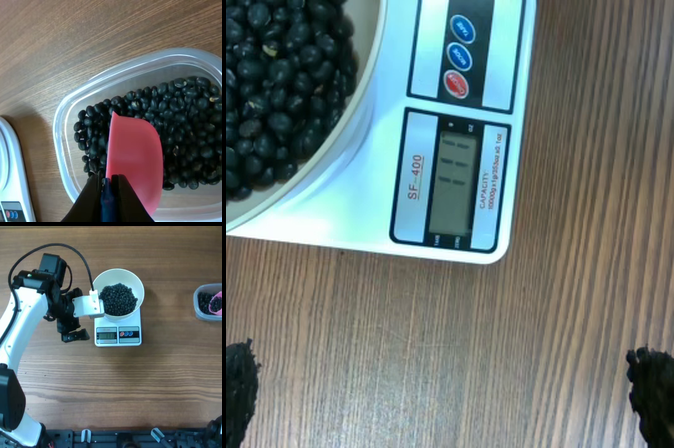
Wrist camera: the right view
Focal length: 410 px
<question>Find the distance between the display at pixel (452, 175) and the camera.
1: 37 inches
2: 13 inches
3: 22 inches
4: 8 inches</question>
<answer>4</answer>
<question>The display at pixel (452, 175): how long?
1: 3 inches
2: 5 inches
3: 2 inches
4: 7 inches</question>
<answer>3</answer>
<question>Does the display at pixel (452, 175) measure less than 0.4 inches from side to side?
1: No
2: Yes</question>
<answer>1</answer>
